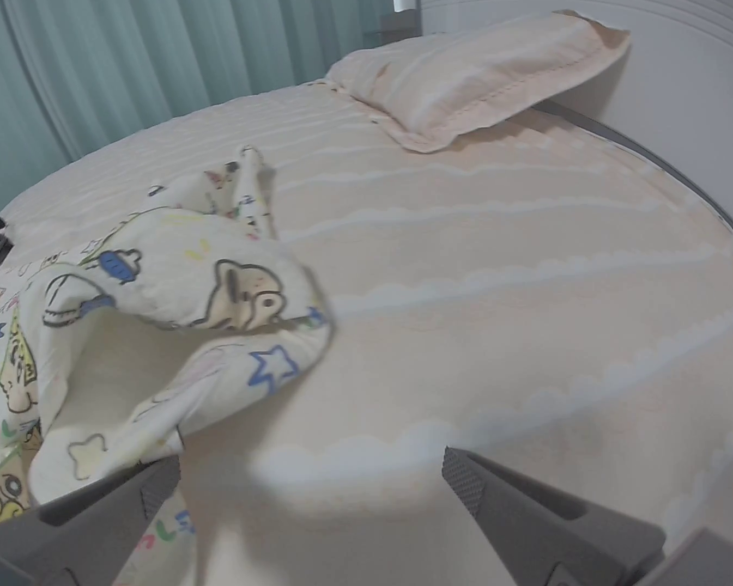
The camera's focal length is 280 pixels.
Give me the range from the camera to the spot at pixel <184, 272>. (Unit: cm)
10.3 centimetres

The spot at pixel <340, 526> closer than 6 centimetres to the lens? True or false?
false

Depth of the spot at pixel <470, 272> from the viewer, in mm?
170 millimetres

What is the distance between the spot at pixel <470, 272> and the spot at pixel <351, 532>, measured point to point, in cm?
14.7 centimetres

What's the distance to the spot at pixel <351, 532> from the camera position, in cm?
7.9 centimetres

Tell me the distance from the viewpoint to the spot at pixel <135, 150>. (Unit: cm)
52.5 centimetres

